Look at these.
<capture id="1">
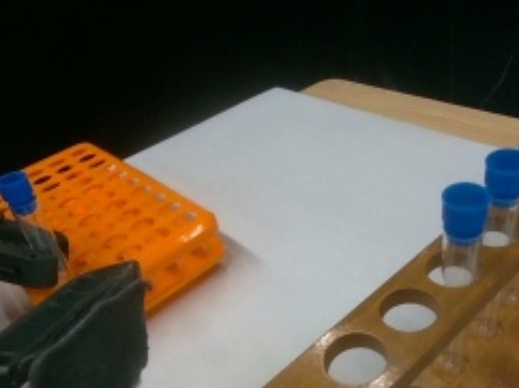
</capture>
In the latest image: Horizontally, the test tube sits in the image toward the left.
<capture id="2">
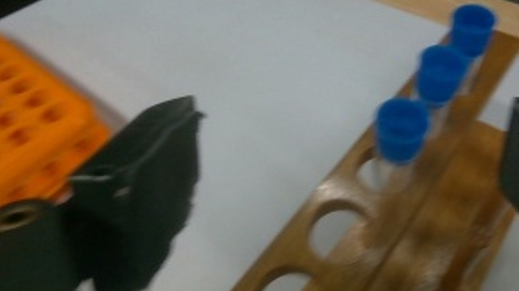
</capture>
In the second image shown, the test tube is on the right.
